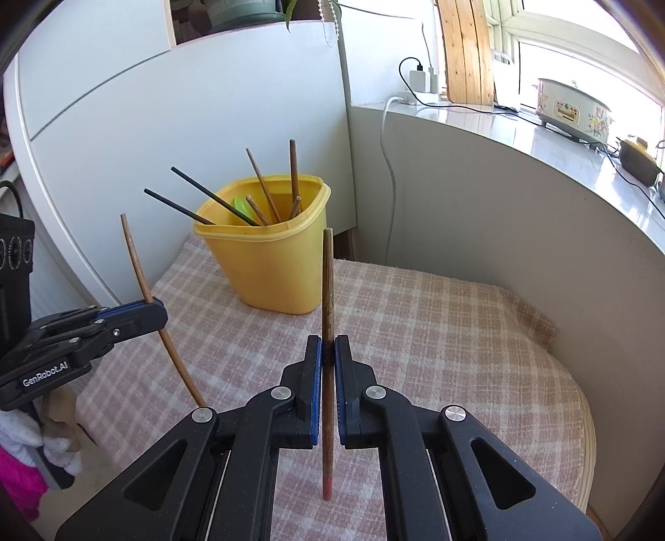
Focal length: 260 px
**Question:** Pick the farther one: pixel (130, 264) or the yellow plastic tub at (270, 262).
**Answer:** Pixel (130, 264)

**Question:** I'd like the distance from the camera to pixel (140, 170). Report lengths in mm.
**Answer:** 328 mm

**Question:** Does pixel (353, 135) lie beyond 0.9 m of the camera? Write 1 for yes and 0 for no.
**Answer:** 0

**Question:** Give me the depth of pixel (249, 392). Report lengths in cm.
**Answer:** 24.7 cm

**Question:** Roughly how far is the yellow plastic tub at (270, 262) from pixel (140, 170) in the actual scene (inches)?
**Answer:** 12.9 in

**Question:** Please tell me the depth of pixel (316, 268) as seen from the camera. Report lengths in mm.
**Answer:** 281 mm

